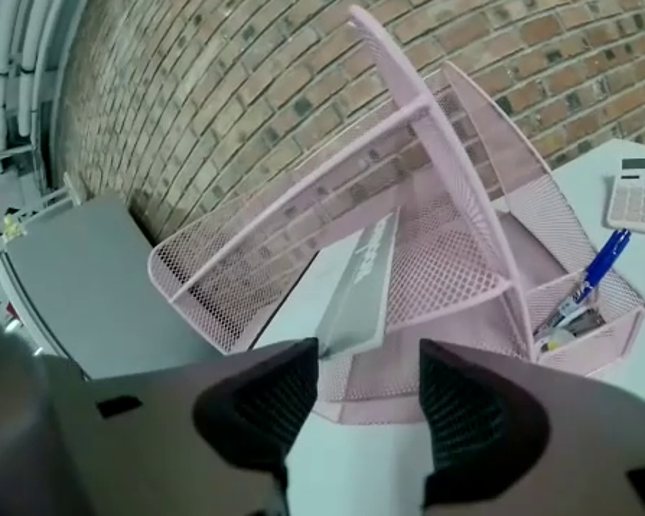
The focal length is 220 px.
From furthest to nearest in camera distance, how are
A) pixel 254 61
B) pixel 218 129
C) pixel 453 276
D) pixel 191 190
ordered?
1. pixel 191 190
2. pixel 218 129
3. pixel 254 61
4. pixel 453 276

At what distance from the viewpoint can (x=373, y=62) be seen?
322 millimetres

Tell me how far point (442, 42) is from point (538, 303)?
470mm

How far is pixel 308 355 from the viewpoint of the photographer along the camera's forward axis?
0.097m

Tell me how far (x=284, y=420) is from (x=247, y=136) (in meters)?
0.580

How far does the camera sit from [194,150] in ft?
1.871

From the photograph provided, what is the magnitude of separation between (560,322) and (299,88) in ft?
1.863

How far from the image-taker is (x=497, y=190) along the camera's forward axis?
34.1cm

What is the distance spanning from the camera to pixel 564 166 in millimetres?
259

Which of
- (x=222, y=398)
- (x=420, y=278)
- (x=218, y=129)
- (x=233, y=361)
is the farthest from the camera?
(x=218, y=129)

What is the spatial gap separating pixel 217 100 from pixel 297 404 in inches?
25.67

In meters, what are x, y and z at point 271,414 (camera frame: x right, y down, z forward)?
(-0.020, 0.056, 0.071)

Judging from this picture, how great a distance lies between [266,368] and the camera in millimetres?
73

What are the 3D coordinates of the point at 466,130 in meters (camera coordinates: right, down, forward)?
(0.267, -0.243, 0.312)

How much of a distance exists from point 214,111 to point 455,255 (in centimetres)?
64.7

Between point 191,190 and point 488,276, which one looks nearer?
point 488,276

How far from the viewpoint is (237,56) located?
0.392 meters

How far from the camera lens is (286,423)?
0.257 feet

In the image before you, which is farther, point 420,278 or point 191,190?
point 191,190

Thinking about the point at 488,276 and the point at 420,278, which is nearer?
the point at 488,276

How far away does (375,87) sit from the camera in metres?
0.348

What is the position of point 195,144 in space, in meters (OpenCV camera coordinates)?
(-0.379, -0.312, 0.559)

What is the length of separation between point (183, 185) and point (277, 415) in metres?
0.779
